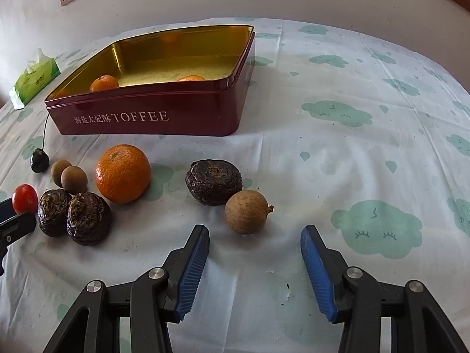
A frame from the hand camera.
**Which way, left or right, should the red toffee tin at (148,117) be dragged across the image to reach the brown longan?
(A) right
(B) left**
A

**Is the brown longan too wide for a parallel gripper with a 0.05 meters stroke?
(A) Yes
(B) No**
B

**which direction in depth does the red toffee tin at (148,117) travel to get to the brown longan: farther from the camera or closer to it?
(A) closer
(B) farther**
A

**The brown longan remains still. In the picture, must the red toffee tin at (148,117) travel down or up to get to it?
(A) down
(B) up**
A

